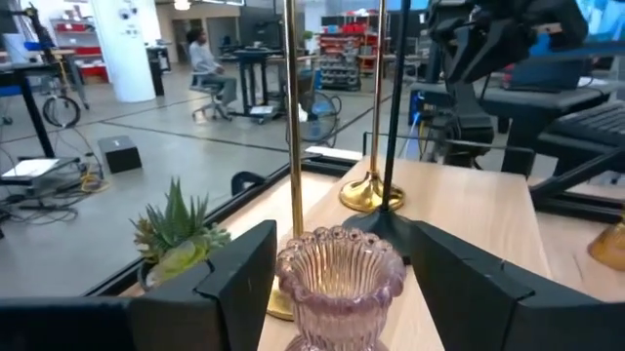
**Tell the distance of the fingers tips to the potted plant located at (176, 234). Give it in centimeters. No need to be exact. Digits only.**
31

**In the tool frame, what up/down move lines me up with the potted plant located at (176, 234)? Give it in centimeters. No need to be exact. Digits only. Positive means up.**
-13

